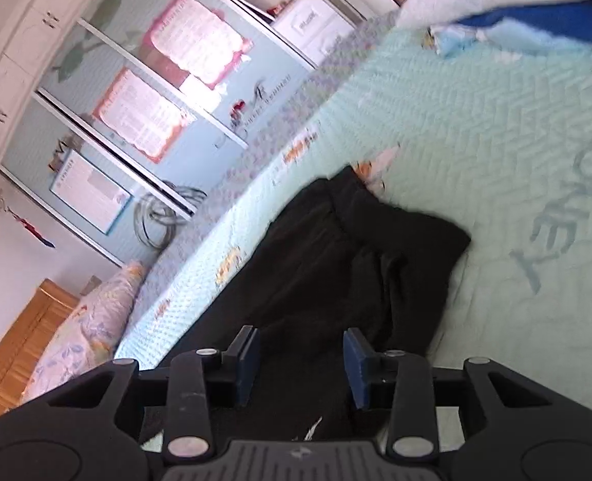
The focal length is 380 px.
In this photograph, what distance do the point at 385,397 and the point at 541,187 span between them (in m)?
0.204

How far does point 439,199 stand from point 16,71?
3.117 m

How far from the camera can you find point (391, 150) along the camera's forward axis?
0.450m

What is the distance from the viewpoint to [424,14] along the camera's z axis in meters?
0.453

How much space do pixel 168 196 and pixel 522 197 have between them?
271.9cm

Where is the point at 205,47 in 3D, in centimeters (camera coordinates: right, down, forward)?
(-60.2, -127.8, 225.8)

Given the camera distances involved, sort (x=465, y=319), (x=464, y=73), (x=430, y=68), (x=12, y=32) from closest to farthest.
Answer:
1. (x=465, y=319)
2. (x=464, y=73)
3. (x=430, y=68)
4. (x=12, y=32)

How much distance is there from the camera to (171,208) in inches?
107.74

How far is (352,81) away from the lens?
83.6 centimetres

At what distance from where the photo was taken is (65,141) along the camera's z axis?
242.2 centimetres

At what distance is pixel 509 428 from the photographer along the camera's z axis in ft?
0.186

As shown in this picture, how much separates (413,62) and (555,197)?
1.526ft

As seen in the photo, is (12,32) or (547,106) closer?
(547,106)

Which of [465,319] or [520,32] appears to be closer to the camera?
[465,319]

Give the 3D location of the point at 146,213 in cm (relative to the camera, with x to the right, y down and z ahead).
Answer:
(-112.8, -20.7, 273.5)

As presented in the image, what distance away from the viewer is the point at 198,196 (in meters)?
2.746

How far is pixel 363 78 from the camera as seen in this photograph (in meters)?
0.769

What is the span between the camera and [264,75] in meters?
2.379

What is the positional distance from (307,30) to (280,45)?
0.681 feet

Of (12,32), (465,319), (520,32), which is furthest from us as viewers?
(12,32)

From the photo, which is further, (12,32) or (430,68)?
(12,32)

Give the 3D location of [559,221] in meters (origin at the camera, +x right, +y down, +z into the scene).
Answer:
(0.159, -0.012, 0.191)

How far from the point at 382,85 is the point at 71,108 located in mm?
2574
